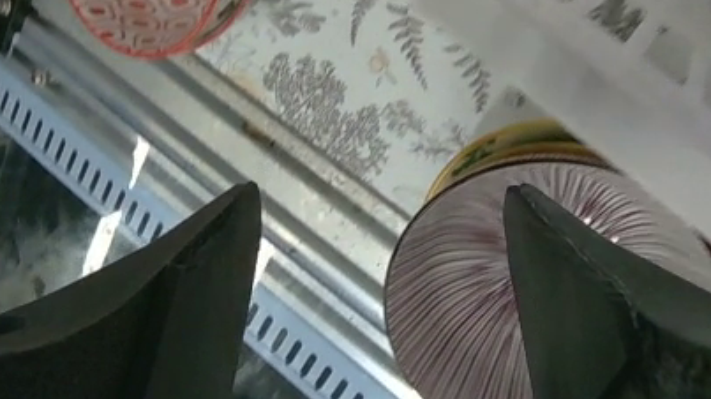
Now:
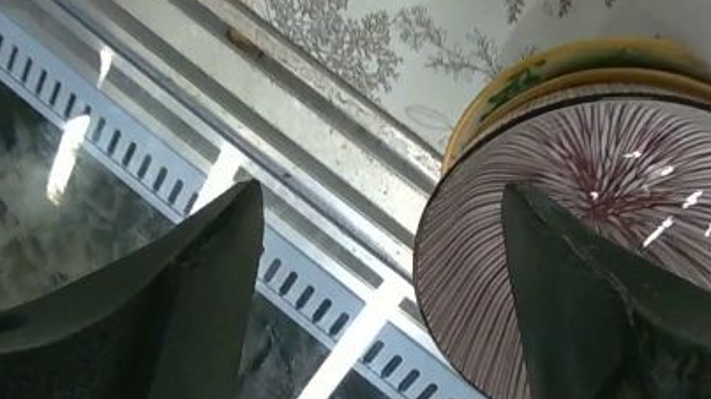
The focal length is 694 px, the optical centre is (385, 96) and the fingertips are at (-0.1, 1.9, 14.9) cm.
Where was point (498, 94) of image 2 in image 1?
[458, 167]
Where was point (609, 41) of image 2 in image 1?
[546, 122]
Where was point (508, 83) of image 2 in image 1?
[466, 158]
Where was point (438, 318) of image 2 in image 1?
[408, 355]
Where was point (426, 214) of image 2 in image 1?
[396, 263]
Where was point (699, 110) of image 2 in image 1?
[615, 175]
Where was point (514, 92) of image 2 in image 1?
[471, 162]
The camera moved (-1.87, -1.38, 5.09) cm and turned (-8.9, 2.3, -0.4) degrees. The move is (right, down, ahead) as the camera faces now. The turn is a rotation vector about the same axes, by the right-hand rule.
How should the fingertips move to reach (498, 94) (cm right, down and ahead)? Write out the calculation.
Match in image 1: (458, 167)
Lens distortion: small
Without the rotation = (458, 167) rotated by (8.9, -2.3, 0.4) degrees = (430, 59)
Shift in x = 430 - 498 = -68 px
Pixels from centre = 430 - 385 = 45 px
Depth = (focal length · move right - pixels from centre · move ahead) / shift = (694 · (-1.87) - 45 · 5.09) / (-68) = (-1297.78 - 229.05) / (-68) = -1526.83 / (-68) = 22.5 cm
Right of the camera = (x - centre x) · depth / focal length = (498 - 385) · 22.5 / 694 = 3.7 cm
Down from the camera = (y - centre y) · depth / focal length = (94 - 96) · 22.5 / 694 = -0.1 cm
From the fingertips = (right, down, depth) - fingertips = (3.7, -0.1, 22.5) - (-0.1, 1.9, 14.9) = (3.8, -2.0, 7.6) cm
Between the fingers? no
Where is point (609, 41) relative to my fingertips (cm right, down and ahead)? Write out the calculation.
Match in image 1: (546, 122)
Lens distortion: small
Without the rotation = (546, 122) rotated by (8.9, -2.3, 0.4) degrees = (518, 15)
Shift in x = 518 - 609 = -91 px
Pixels from centre = 518 - 385 = 133 px
Depth = (focal length · move right - pixels from centre · move ahead) / shift = (694 · (-1.87) - 133 · 5.09) / (-91) = (-1297.78 - 676.97) / (-91) = -1974.75 / (-91) = 21.7 cm
Right of the camera = (x - centre x) · depth / focal length = (609 - 385) · 21.7 / 694 = 7.0 cm
Down from the camera = (y - centre y) · depth / focal length = (41 - 96) · 21.7 / 694 = -1.7 cm
From the fingertips = (right, down, depth) - fingertips = (7.0, -1.7, 21.7) - (-0.1, 1.9, 14.9) = (7.1, -3.6, 6.8) cm
Between the fingers? no
